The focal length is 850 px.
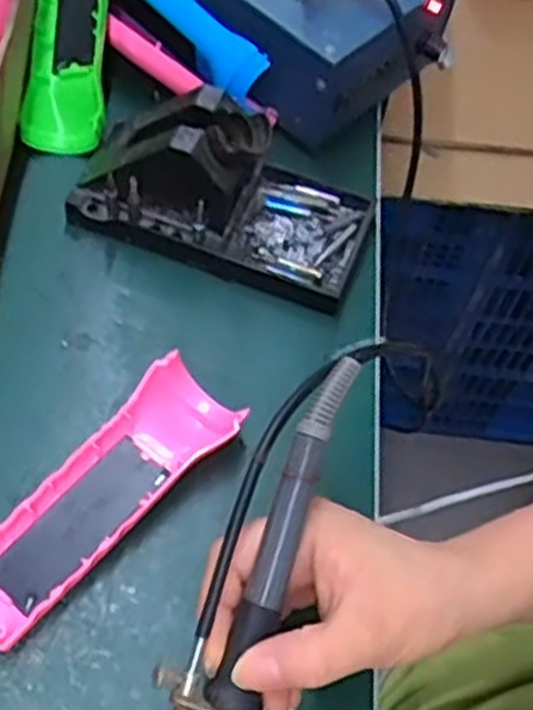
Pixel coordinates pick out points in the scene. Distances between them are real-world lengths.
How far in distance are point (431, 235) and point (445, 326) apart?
176 millimetres

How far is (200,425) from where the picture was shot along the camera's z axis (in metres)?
0.424

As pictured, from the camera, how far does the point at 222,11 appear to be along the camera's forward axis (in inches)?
19.39

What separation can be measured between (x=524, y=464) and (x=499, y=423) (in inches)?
3.25

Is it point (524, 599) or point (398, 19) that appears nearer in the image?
point (524, 599)

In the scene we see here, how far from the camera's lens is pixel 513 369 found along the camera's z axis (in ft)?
3.683

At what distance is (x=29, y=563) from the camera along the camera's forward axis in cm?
37.0

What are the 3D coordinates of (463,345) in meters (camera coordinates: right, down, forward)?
(0.242, -0.010, 1.097)

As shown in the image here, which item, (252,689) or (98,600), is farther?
(98,600)

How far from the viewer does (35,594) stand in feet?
1.197

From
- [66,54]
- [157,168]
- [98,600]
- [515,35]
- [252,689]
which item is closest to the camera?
[252,689]

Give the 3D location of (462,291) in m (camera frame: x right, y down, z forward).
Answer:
(0.219, -0.070, 1.006)

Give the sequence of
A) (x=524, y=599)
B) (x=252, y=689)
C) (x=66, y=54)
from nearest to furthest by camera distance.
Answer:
(x=252, y=689) → (x=524, y=599) → (x=66, y=54)

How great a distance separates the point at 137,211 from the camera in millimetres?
470

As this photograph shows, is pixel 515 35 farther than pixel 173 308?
Yes

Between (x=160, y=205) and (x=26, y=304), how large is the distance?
0.090m

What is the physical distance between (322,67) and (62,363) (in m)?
0.212

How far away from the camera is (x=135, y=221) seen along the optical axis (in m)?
0.475

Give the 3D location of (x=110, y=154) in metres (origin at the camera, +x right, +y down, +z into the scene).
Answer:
(-0.087, -0.111, 0.476)

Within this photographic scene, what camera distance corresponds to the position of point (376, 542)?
1.049 ft

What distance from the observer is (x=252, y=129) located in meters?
0.447

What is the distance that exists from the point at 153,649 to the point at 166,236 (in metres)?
0.222

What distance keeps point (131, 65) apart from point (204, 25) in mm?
57
